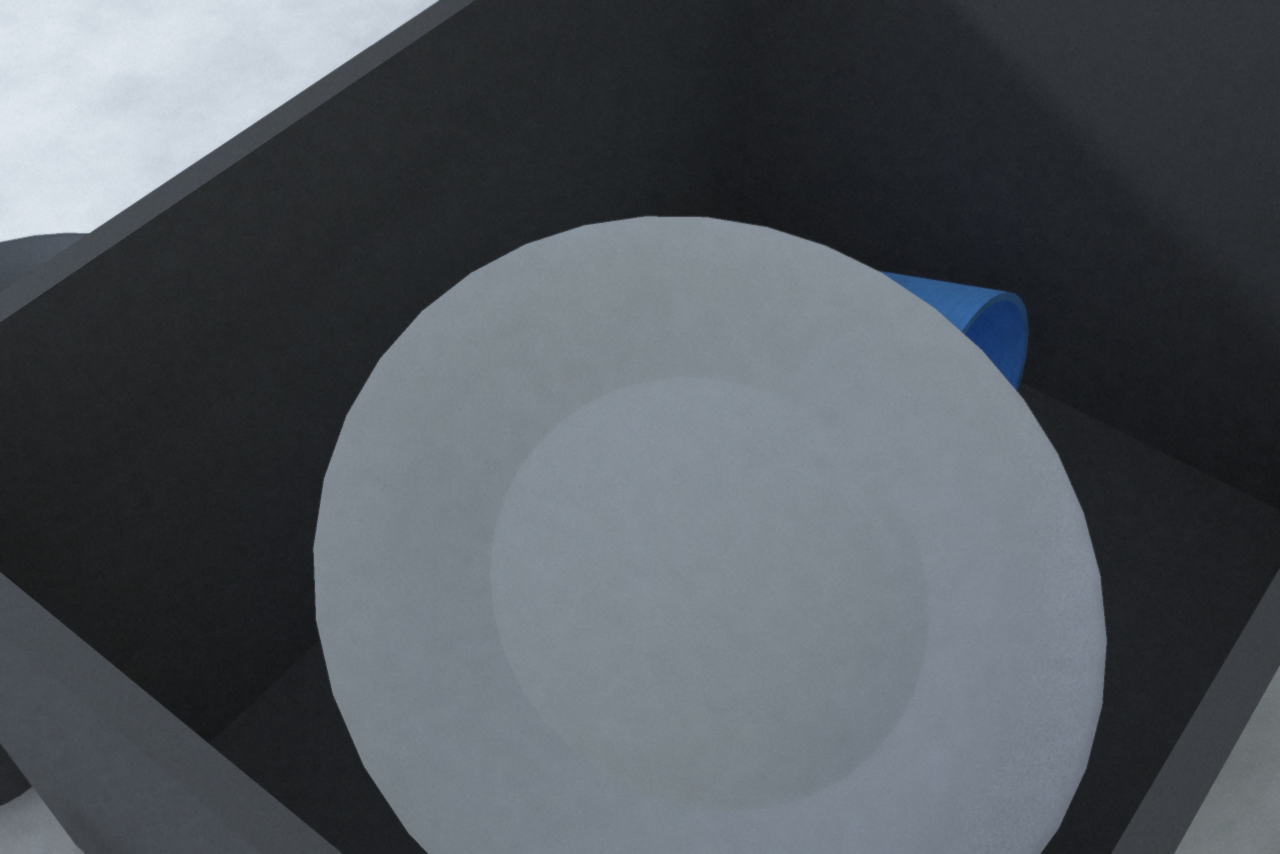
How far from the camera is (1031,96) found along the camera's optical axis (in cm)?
53.3

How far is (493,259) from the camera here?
1.720 feet

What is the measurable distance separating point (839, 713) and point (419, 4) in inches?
21.76

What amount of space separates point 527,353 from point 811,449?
0.328 feet

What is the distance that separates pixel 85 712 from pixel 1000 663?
0.908 ft

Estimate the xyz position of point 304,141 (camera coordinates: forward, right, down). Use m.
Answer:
(0.416, -0.097, -0.083)

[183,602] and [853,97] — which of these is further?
[853,97]

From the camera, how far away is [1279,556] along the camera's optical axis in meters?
0.57

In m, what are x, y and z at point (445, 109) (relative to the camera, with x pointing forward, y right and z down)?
(0.461, -0.063, -0.102)

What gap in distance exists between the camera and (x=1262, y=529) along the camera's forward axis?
57.7 cm

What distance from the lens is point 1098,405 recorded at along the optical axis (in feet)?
2.00

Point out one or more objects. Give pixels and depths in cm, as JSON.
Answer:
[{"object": "plate", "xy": [705, 563], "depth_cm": 45.1}]

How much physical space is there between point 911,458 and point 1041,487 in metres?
0.04

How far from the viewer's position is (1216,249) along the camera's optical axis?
0.52 metres

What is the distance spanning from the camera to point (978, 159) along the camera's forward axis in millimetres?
568

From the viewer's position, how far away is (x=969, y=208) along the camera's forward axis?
0.59m

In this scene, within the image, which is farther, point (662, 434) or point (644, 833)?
point (662, 434)

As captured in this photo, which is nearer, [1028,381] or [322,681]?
[322,681]
